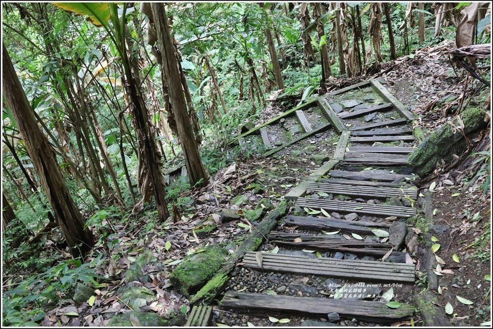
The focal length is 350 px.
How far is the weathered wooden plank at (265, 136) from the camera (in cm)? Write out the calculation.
Edges: (261, 127), (268, 148)
Real size ≈ 42.4 cm
Apparent size = √((268 - 261)² + (148 - 127)²) = 22 px
Depth = focal length · real size / apparent size = 350 · 42.4 / 22 = 674.5 cm
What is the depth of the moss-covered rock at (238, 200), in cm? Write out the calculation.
Edges: (232, 205), (245, 194)
Real size ≈ 21.4 cm
Apparent size = √((245 - 232)² + (205 - 194)²) = 17 px
Depth = focal length · real size / apparent size = 350 · 21.4 / 17 = 440.6 cm
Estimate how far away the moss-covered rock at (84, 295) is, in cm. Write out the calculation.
Edges: (87, 286), (77, 305)
Real size ≈ 18.5 cm
Apparent size = √((87 - 77)² + (305 - 286)²) = 21 px
Depth = focal length · real size / apparent size = 350 · 18.5 / 21 = 308.3 cm
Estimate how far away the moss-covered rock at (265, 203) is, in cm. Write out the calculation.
Edges: (256, 205), (273, 207)
Real size ≈ 20.1 cm
Apparent size = √((273 - 256)² + (207 - 205)²) = 17 px
Depth = focal length · real size / apparent size = 350 · 20.1 / 17 = 413.8 cm
